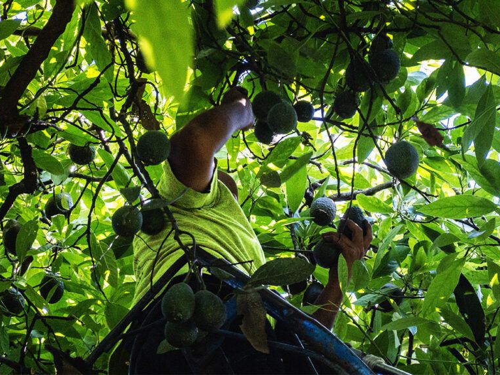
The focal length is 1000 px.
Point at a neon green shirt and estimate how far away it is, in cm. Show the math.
Pixel: (202, 224)
Edge pixels: (134, 251), (245, 216)
Size in the image = √((245 - 134)² + (251 - 216)²) = 116 px
Physical size ≈ 33.7 cm
Distance from the camera = focal length × physical size / size in the image = 1000 × 33.7 / 116 = 290.5 cm
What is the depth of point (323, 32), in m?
2.981
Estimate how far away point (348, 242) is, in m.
3.120
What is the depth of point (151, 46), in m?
1.381
